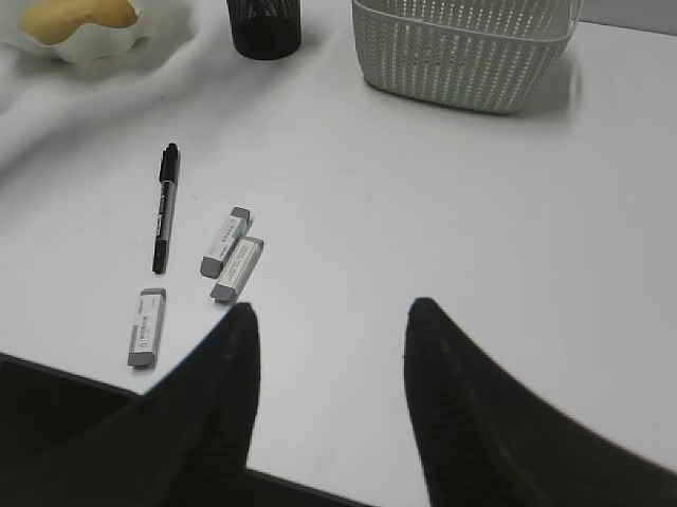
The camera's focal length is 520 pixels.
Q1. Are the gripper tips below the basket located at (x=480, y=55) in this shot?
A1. yes

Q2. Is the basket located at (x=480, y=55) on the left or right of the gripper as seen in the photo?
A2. right

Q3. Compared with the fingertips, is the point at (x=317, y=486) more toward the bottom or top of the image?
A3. bottom

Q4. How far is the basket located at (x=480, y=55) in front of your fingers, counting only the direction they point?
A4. roughly 14.0 in

